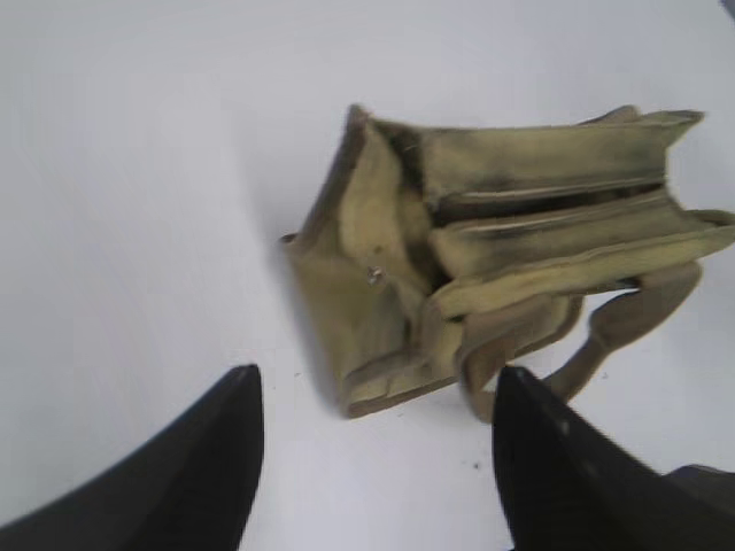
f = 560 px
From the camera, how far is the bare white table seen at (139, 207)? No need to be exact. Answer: 435 mm
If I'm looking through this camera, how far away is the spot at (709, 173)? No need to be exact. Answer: 602 mm
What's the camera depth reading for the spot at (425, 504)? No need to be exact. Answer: 404 mm
